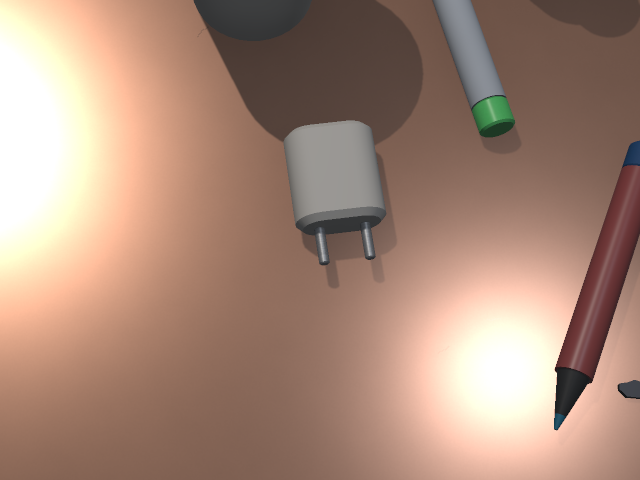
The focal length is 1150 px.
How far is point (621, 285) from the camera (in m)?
0.47
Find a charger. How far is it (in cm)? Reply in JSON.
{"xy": [335, 182], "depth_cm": 47.0}
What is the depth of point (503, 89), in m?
0.50
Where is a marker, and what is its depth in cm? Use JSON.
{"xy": [600, 289], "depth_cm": 46.7}
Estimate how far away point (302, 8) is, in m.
0.51
